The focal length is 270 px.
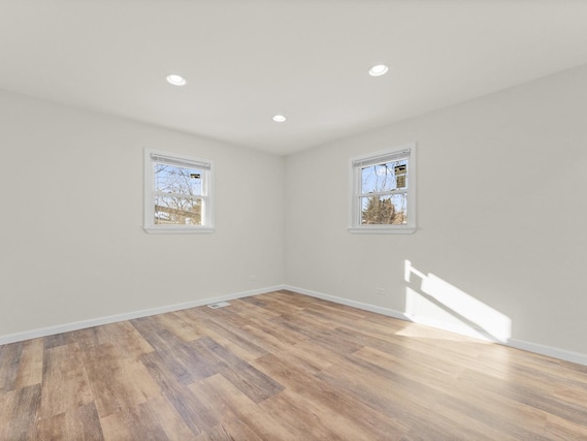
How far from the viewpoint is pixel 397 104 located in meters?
3.10

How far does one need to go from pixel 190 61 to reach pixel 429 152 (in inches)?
109

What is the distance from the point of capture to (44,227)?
9.28 ft

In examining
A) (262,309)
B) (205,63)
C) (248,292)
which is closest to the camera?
(205,63)

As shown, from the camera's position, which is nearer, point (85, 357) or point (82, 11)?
point (82, 11)

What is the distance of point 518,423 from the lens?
63.9 inches

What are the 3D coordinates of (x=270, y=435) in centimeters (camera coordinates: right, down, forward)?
(-13, 118, 148)

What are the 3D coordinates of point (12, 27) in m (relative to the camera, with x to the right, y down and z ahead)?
(-1.99, -1.37, 1.85)

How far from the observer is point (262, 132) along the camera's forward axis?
13.0 ft

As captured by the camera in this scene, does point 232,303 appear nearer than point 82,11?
No

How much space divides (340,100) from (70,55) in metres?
2.49

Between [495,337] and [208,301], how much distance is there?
140 inches

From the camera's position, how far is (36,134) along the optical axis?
2.80 m

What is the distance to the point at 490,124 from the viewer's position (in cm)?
286

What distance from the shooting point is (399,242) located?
140 inches

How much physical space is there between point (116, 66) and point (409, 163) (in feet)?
10.8

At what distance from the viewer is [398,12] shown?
1.80 m

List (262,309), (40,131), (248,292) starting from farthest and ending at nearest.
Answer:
(248,292) → (262,309) → (40,131)

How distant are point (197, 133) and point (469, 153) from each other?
351cm

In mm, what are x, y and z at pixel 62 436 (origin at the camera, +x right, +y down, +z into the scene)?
(-1264, 1178, 1436)

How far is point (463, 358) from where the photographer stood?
2.43 meters

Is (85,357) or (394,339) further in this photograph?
(394,339)

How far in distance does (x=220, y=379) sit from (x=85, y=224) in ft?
7.98
